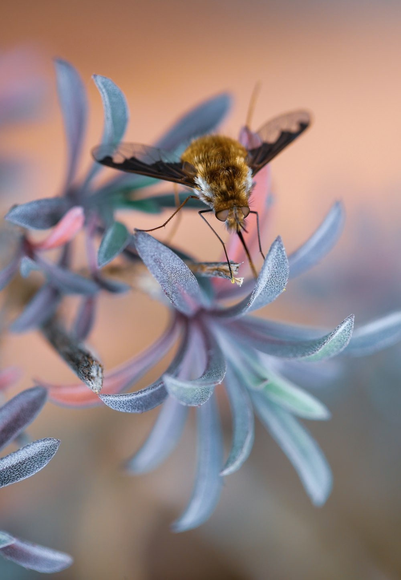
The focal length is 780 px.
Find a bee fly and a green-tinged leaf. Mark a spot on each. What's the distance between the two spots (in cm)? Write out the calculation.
Bee fly: pixel (212, 170), depth ≈ 7.6 cm
Green-tinged leaf: pixel (296, 447), depth ≈ 8.4 cm
Offset in the image plane ≈ 3.0 cm
Depth offset = 8.4 − 7.6 = 0.8 cm
Straight-line distance = √(offset in the image plane² + depth offset²) = √(3.0² + 0.8²) = 3.1 cm
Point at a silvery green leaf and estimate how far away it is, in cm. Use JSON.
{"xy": [205, 469], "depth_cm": 8.4}
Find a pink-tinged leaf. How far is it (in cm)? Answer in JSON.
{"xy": [115, 375], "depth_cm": 8.0}
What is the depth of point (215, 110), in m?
0.09
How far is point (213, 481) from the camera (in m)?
0.08
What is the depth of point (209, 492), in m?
0.08
